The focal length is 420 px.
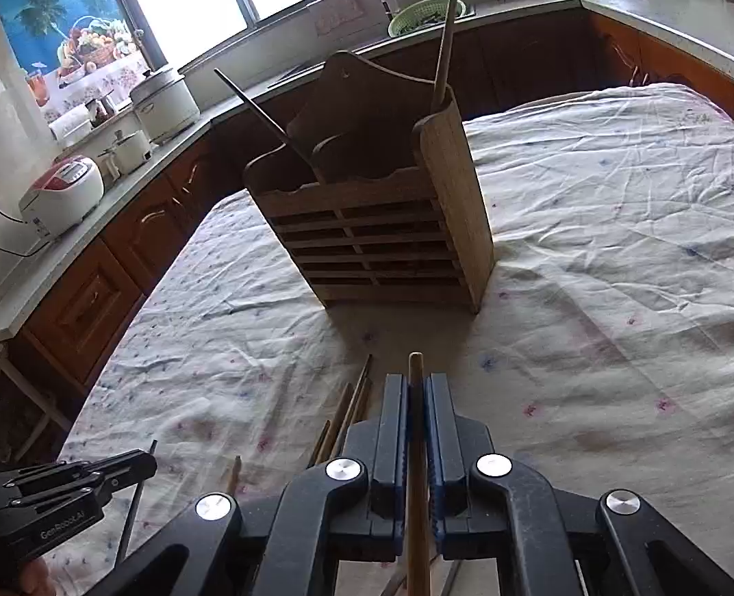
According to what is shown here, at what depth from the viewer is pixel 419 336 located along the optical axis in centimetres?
29.6

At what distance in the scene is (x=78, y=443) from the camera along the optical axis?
0.372 m

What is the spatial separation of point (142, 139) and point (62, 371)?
38.53 inches

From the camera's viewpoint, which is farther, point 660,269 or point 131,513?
point 131,513

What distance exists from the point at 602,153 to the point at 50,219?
1.494m

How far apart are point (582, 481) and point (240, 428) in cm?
23.5

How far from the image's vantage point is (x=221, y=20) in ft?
6.117

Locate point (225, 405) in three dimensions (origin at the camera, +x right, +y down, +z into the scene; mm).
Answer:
(-116, 87, 323)

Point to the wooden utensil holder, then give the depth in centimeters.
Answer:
(381,217), 26.2 centimeters

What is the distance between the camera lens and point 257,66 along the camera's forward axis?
186.3 centimetres

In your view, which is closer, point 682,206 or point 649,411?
point 649,411

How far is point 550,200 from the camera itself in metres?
0.344

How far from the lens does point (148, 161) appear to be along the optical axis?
4.614 feet

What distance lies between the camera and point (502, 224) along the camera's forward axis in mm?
349

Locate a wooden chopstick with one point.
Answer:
(418, 525)

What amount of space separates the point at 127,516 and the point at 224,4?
7.892 feet

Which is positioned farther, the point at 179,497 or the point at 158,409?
the point at 158,409

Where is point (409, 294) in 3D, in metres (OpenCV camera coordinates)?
(0.031, -0.002, 0.307)

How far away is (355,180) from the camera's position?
0.250 meters
